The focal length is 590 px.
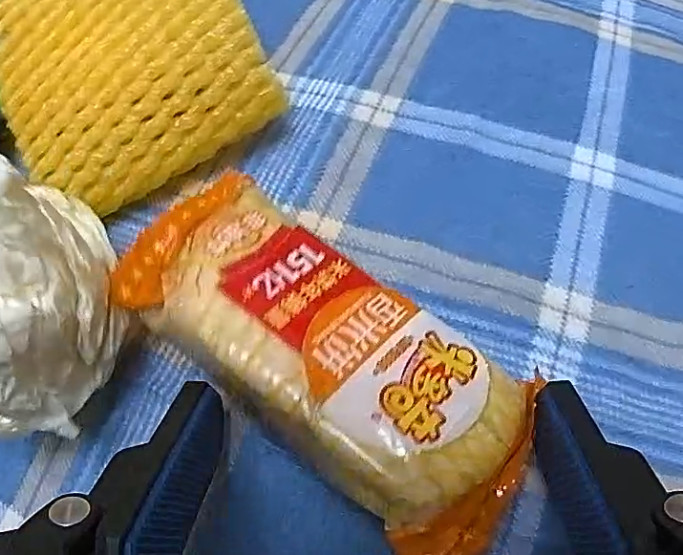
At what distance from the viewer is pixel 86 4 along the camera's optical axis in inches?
5.75

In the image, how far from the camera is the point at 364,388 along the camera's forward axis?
0.342 feet

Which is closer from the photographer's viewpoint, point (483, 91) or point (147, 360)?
point (147, 360)

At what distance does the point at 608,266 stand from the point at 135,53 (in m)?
0.14

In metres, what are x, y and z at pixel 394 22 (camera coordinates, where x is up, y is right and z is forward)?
(0.089, 0.018, 0.193)

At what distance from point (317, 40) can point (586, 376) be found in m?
0.14

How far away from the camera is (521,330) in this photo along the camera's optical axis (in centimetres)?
13.5

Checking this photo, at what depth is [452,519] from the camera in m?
0.10

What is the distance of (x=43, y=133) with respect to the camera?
0.14 meters

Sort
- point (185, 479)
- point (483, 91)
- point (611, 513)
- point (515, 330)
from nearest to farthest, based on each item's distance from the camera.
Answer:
point (611, 513)
point (185, 479)
point (515, 330)
point (483, 91)

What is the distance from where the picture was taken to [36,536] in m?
0.07

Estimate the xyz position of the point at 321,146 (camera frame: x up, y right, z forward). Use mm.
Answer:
(38, -6, 168)

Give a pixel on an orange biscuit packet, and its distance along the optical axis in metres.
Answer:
(339, 360), 0.107 metres

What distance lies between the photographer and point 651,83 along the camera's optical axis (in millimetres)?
170

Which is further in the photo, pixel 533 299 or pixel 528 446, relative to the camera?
pixel 533 299

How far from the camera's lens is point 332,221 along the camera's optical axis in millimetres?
155

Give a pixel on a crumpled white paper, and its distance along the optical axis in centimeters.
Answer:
(13, 292), 10.3 centimeters

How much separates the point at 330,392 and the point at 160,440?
0.03 m
